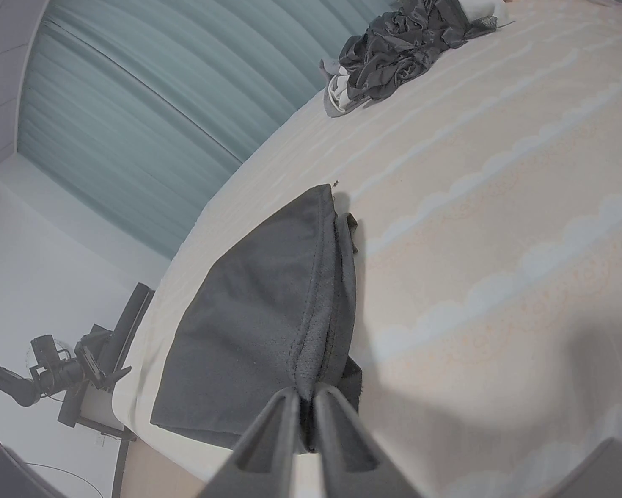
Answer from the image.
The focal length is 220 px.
- camera range to the spot at [431, 129]: 19.3 centimetres
- farther from camera (the spot at [284, 200] vs the spot at [219, 119]): the spot at [219, 119]
- further back: the spot at [160, 271] or the spot at [417, 281]: the spot at [160, 271]
- larger camera distance the spot at [341, 338] or the spot at [334, 76]: the spot at [334, 76]
- Distance (the spot at [431, 129], the spot at [219, 119]): 171.7 centimetres
- line length the spot at [284, 200] to the spot at [334, 76]: 31.1 centimetres
- the spot at [341, 338] / the spot at [417, 281] distance: 5.1 centimetres
